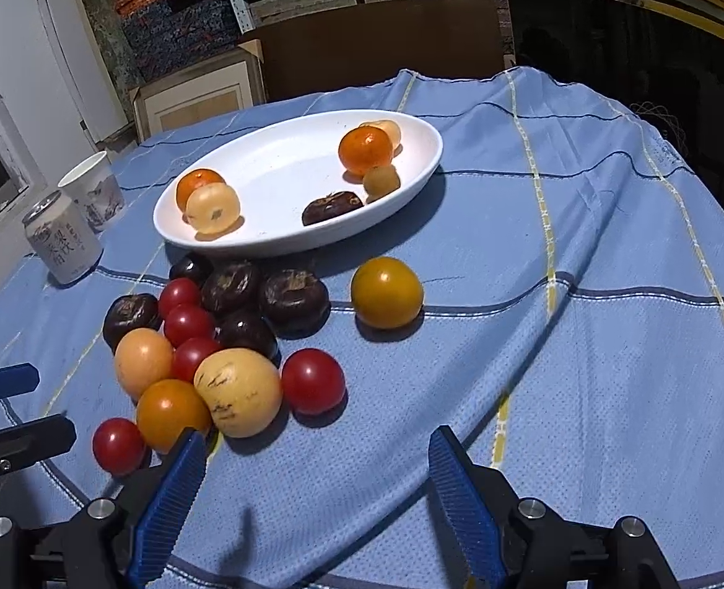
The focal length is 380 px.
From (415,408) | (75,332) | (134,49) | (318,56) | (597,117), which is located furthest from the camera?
(134,49)

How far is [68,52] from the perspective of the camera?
95.8cm

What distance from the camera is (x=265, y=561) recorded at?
11.9cm

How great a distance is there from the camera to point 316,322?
0.209 m

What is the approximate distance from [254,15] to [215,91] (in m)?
0.342

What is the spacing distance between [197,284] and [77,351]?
0.122 meters

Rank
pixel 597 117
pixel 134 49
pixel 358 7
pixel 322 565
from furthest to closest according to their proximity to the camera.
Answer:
1. pixel 134 49
2. pixel 358 7
3. pixel 597 117
4. pixel 322 565

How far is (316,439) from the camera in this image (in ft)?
0.541

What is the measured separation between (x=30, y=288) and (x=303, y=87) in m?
1.169

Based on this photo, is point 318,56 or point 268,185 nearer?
point 268,185

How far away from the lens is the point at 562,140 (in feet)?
1.132

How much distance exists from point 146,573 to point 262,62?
4.793 feet

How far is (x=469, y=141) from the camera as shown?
14.15 inches

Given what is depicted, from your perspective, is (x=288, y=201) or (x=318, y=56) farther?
(x=318, y=56)

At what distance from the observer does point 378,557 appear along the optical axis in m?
0.121

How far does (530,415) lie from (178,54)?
1.768 metres

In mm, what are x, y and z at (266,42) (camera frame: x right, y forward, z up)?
(-311, 1129, 921)

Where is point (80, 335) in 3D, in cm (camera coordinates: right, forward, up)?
(-23.2, 25.3, -2.8)

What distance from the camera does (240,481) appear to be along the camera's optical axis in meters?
0.153

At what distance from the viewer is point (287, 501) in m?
0.144

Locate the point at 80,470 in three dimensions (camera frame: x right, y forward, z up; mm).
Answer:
(-165, 162, -101)

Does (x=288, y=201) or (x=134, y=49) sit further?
(x=134, y=49)

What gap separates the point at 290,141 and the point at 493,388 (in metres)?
0.352
